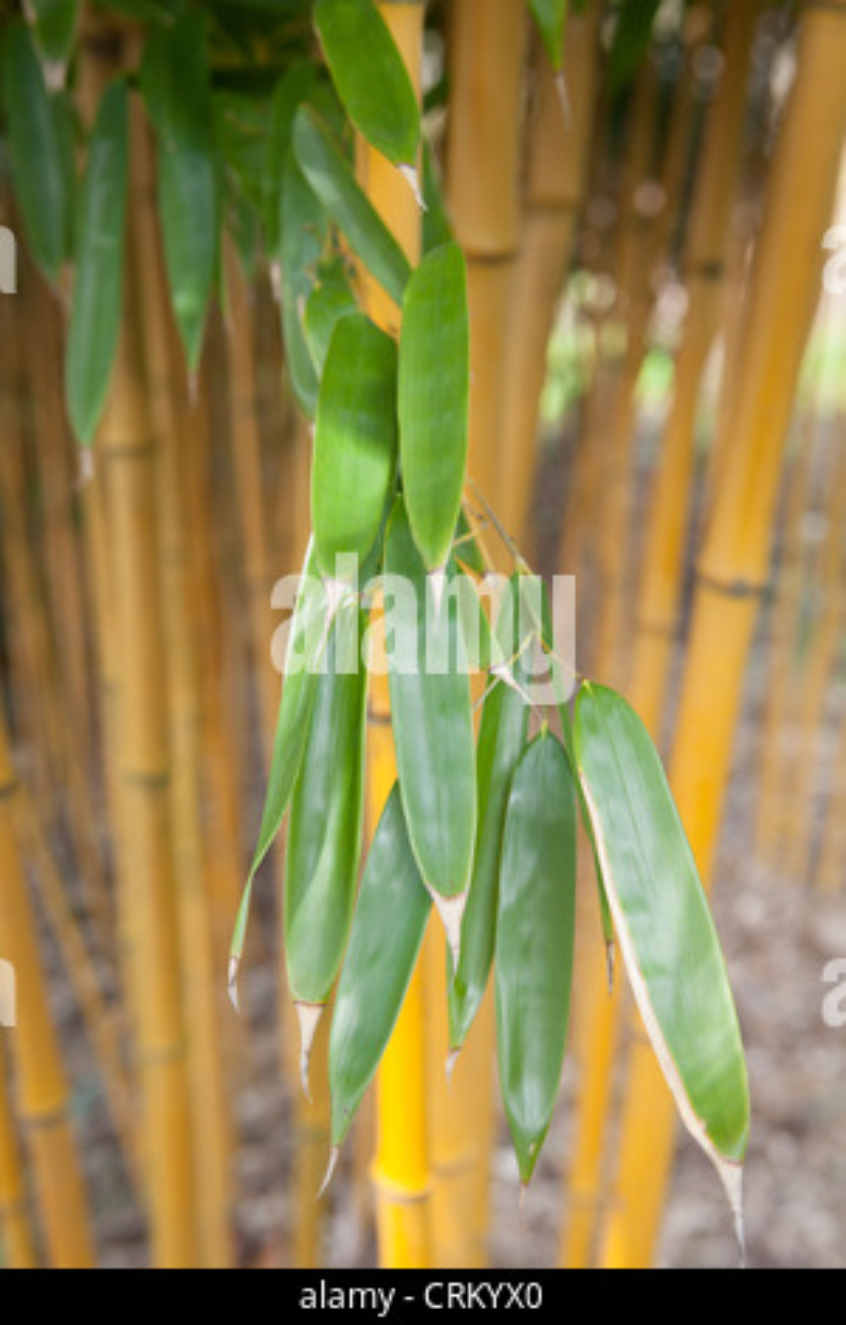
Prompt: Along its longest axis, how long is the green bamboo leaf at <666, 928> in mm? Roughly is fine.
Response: 135 mm

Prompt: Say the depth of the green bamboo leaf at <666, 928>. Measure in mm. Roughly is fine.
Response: 441 mm

